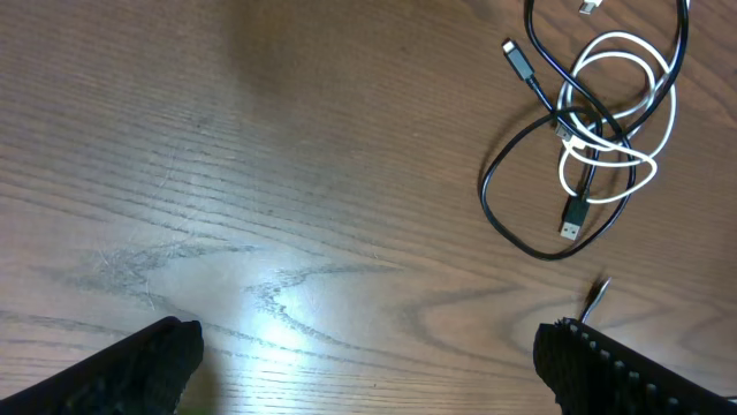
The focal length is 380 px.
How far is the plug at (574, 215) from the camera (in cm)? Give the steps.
Real size ≈ 3.6 cm
Edges: (568, 237), (580, 195)
Size in the image = √((580 - 568)² + (237 - 195)²) = 44 px
Distance from the camera = focal length × real size / size in the image = 380 × 3.6 / 44 = 31.1 cm
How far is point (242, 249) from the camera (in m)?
0.247
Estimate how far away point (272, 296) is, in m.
0.263
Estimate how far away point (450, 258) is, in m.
0.293
